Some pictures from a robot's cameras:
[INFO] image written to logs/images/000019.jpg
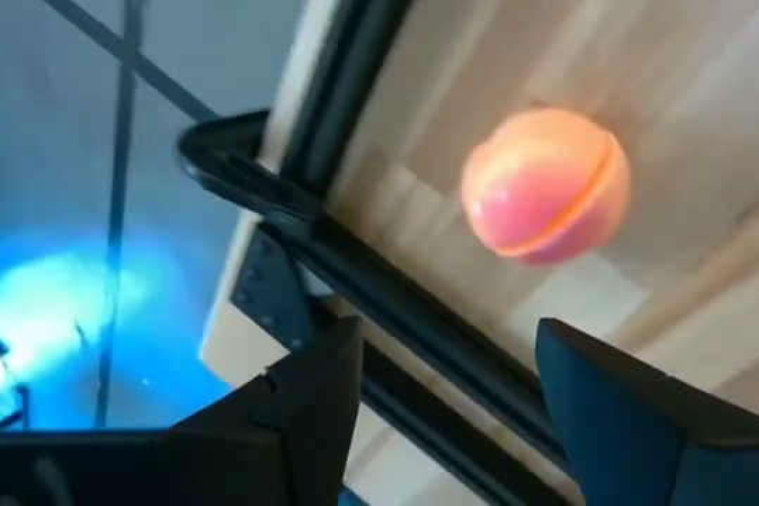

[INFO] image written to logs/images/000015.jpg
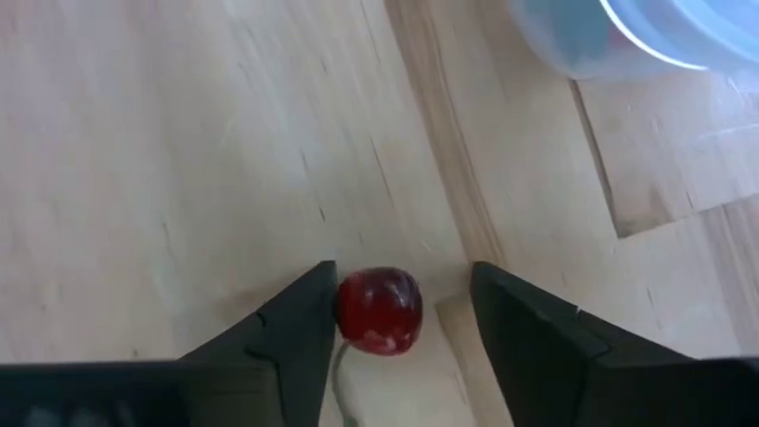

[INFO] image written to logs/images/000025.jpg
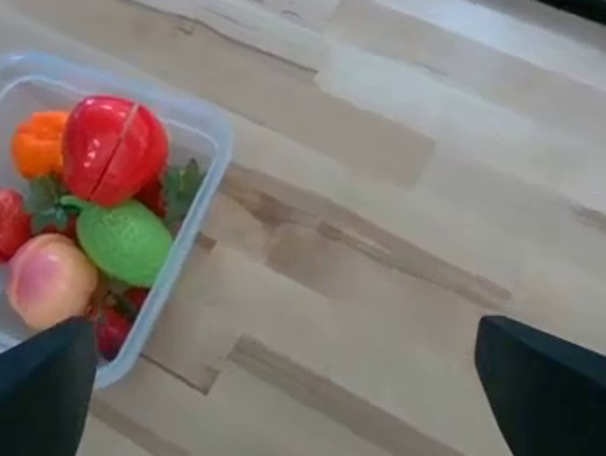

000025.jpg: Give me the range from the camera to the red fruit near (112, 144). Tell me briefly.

Depth: 30.8 centimetres.

